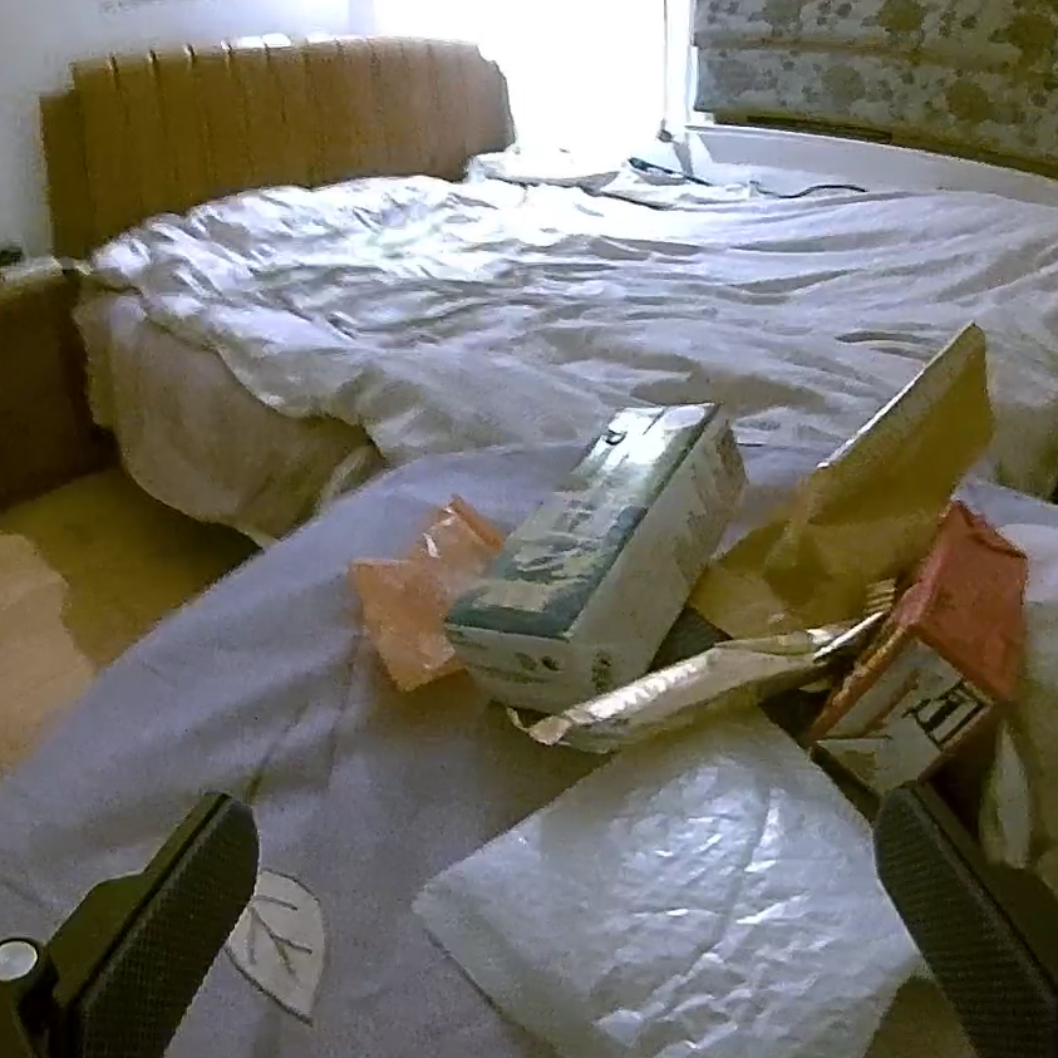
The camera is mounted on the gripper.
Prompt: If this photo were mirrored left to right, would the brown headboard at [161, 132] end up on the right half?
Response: Yes

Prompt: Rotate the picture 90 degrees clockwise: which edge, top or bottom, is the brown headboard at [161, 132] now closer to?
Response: Top

